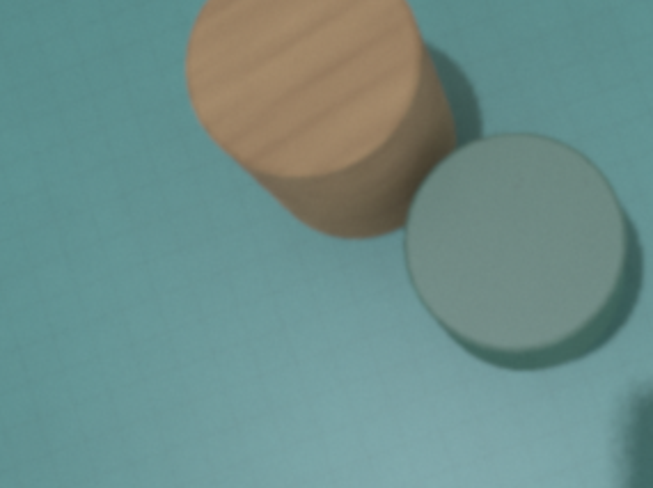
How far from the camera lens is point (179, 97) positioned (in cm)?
29.9

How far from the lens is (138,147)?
299 millimetres

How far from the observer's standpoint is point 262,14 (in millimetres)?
238

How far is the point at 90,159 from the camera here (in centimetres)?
30.1
